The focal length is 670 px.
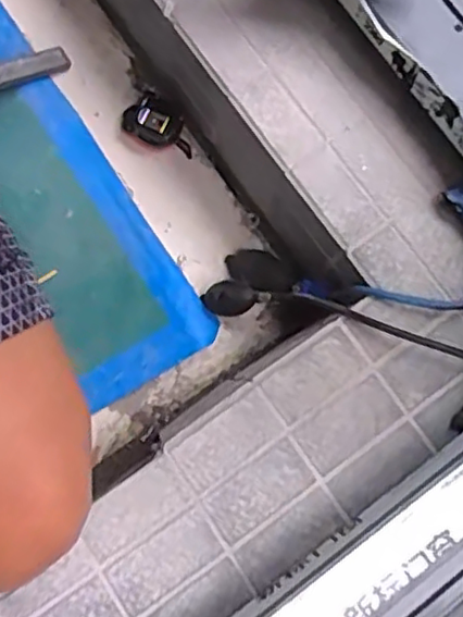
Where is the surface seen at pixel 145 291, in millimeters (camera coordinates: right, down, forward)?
(-101, -22, 781)

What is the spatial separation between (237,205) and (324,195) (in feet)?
0.573

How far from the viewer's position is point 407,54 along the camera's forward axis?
62.4 cm

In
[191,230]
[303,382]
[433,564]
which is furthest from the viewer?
[191,230]

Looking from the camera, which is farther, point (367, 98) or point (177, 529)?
point (367, 98)

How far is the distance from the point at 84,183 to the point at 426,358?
42.8 centimetres

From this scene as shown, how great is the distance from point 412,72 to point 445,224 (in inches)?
5.88

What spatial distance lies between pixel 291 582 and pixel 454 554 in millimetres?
130

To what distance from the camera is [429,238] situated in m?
0.666

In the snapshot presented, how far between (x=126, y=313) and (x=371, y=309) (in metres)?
0.288

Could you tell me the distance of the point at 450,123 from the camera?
0.631 m

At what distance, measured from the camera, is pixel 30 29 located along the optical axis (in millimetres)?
807

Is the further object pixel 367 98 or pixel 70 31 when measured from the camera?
pixel 70 31

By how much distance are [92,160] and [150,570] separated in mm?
454

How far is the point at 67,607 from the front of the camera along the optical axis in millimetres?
586

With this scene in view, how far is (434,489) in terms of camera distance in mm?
577

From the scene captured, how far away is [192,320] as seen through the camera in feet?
2.538

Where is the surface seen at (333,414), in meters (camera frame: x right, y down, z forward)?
(0.090, 0.092, 0.635)

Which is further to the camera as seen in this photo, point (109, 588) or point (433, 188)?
point (433, 188)

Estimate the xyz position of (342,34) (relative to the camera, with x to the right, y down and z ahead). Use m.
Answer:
(0.116, -0.285, 0.684)

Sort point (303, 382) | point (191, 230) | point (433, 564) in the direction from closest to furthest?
point (433, 564)
point (303, 382)
point (191, 230)

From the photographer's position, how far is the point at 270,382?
2.078 ft

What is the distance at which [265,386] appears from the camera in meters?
0.633
